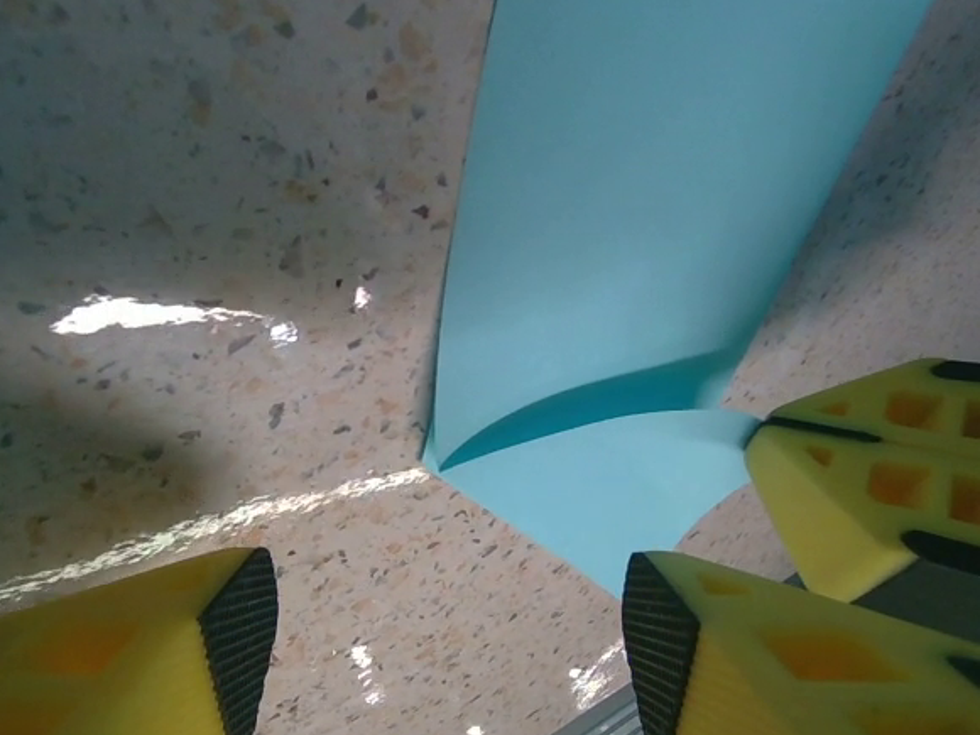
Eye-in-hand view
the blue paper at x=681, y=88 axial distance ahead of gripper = 50 millimeters
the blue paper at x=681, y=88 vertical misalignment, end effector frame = 61 millimeters up
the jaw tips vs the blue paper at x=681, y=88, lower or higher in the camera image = lower
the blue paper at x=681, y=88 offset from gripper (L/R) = 38 millimeters right
